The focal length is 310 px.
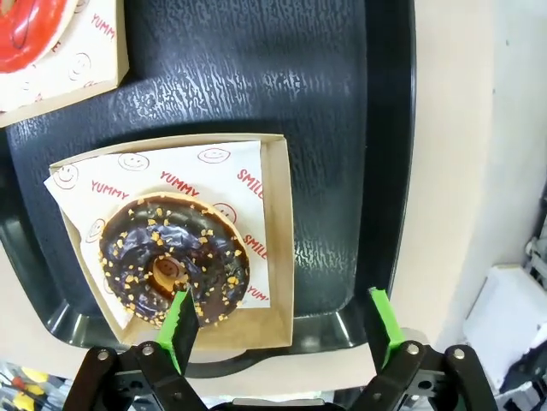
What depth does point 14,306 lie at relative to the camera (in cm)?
23.8

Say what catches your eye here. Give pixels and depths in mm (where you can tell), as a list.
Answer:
- red donut (26, 30)
- chocolate donut (174, 261): 153 mm
- black tray (333, 129): 174 mm

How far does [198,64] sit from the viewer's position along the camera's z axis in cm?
15.4

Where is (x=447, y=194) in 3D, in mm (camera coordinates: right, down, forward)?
(125, -13, 200)

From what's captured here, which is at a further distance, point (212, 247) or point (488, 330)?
point (488, 330)

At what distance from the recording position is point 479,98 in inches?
6.66

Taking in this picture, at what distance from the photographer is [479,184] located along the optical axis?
0.648 ft

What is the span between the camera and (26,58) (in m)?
0.113

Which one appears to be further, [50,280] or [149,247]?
[50,280]

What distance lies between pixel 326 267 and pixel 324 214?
42 millimetres

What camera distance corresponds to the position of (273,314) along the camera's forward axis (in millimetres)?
212

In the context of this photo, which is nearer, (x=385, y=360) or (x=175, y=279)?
(x=385, y=360)

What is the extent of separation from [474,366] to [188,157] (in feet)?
0.485

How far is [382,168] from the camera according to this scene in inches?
6.93

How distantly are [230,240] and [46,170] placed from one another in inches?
5.69

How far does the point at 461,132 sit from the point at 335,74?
9.8cm

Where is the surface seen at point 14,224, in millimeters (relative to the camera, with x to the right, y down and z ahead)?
(-199, 9, 178)

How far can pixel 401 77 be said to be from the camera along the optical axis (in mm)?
145
